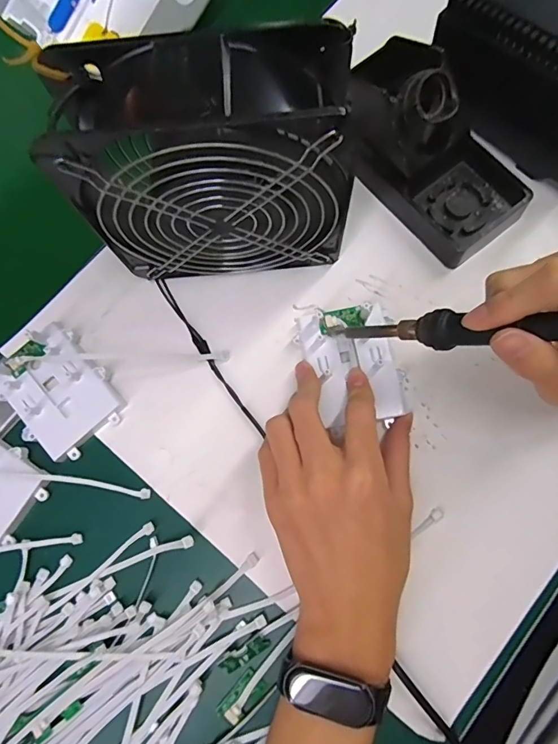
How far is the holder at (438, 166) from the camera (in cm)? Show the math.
Edges: (364, 59), (483, 246)
True size ≈ 15.2 cm
Size in the image = √((483 - 364)² + (246 - 59)²) = 222 px
Focal length ≈ 450 px
Depth = focal length · true size / size in the image = 450 · 15.2 / 222 = 30.8 cm
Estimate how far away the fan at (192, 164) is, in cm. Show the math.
Edges: (31, 145), (342, 143)
True size ≈ 18.7 cm
Size in the image = √((342 - 31)² + (145 - 143)²) = 311 px
Depth = focal length · true size / size in the image = 450 · 18.7 / 311 = 27.1 cm
